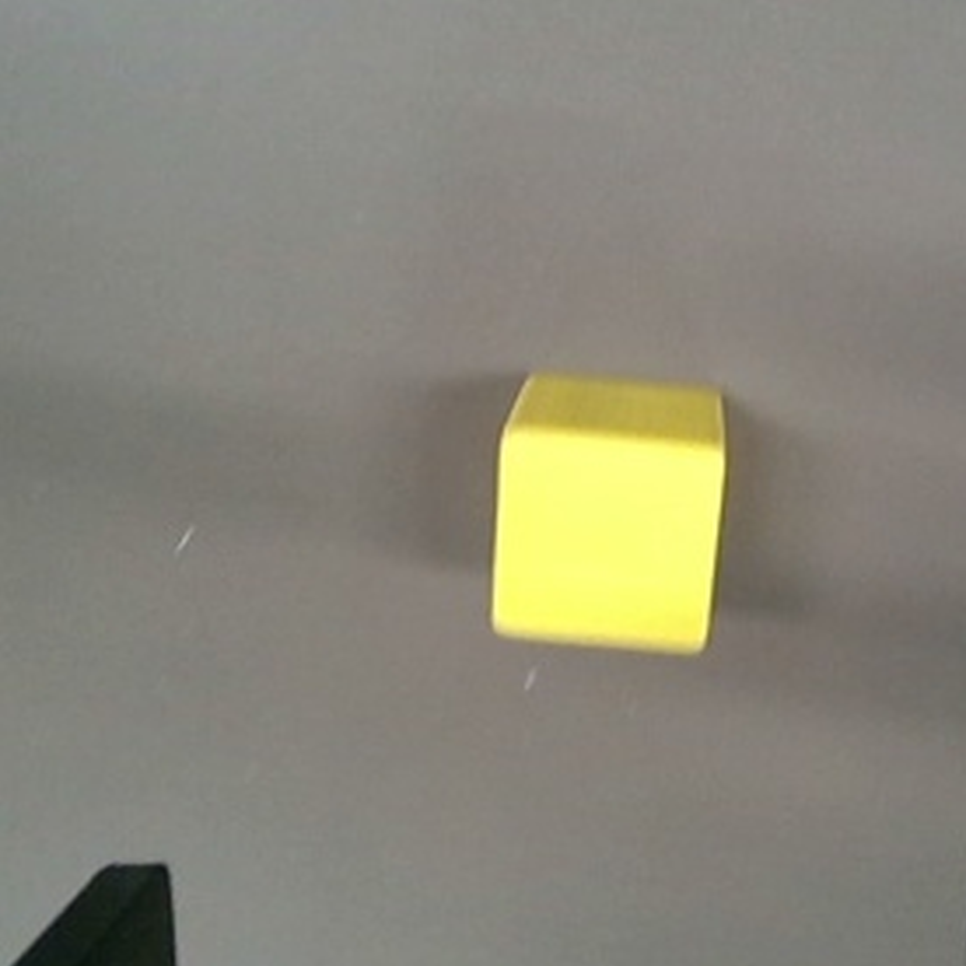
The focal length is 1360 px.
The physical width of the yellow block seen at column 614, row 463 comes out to 4.9 cm.
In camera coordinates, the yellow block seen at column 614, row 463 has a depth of 30.2 cm.
